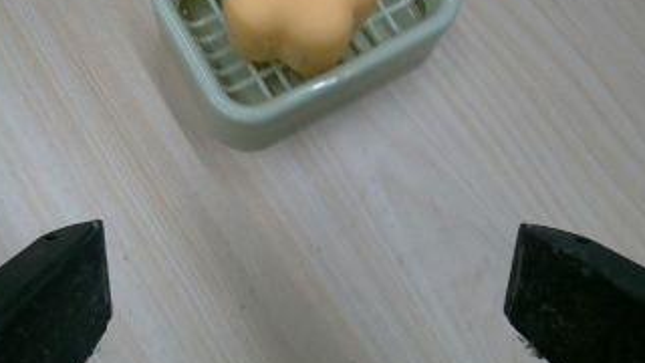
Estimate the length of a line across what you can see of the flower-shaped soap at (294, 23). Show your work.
True size ≈ 5.2 cm
Endpoints: (226, 23), (359, 23)
Size in pixels = 359 - 226 = 133 px
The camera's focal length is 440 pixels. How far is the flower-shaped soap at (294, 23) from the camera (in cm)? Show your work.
Depth = focal length · true size / size in pixels = 440 · 5.2 / 133 = 17.2 cm
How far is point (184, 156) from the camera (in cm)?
20.4
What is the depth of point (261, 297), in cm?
19.5
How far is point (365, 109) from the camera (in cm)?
21.2
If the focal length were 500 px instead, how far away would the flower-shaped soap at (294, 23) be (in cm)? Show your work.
Depth = focal length · true size / size in pixels = 500 · 5.2 / 133 = 19.5 cm
